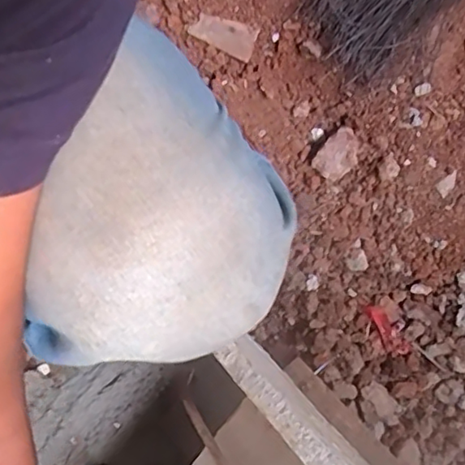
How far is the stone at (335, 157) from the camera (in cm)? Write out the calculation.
Edge pixels: (356, 135), (320, 174)
Physical size ≈ 6.0 cm
Size in pixels = √((356 - 320)² + (174 - 135)²) = 53 px
Focal length ≈ 560 px
Distance from the camera = focal length · physical size / size in pixels = 560 · 6.0 / 53 = 63.4 cm
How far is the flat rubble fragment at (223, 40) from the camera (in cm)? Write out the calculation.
Edge pixels: (188, 27), (251, 57)
Physical size ≈ 7.8 cm
Size in pixels = √((251 - 188)² + (57 - 27)²) = 70 px
Distance from the camera = focal length · physical size / size in pixels = 560 · 7.8 / 70 = 62.4 cm
